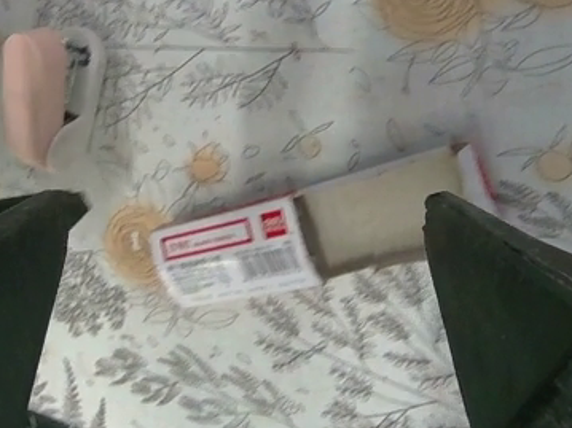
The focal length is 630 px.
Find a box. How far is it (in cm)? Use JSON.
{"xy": [349, 223], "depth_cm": 23.7}
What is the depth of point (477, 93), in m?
0.222
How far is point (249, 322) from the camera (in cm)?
27.3
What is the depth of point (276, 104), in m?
0.254
